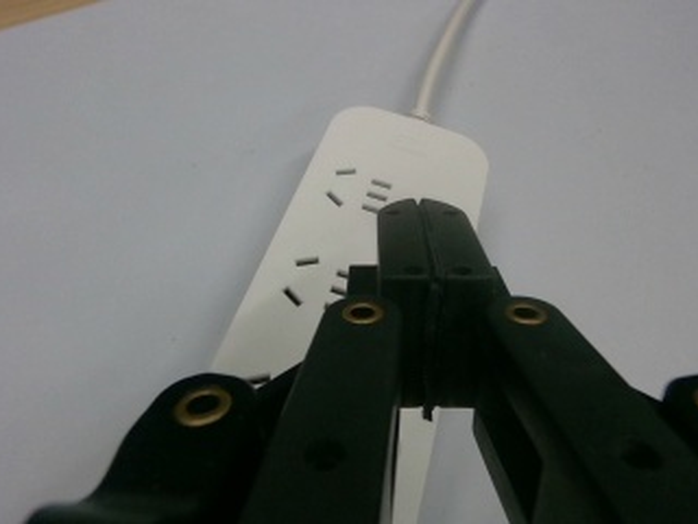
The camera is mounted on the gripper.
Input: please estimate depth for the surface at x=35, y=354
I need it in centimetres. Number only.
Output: 17.2
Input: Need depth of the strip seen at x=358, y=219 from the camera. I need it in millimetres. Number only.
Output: 176
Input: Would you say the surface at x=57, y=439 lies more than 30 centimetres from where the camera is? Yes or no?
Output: no
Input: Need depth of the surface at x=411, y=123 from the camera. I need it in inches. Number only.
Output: 8.0
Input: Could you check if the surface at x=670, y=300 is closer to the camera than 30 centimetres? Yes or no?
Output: yes
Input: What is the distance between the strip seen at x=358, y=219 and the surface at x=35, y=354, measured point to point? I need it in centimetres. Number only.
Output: 12.2
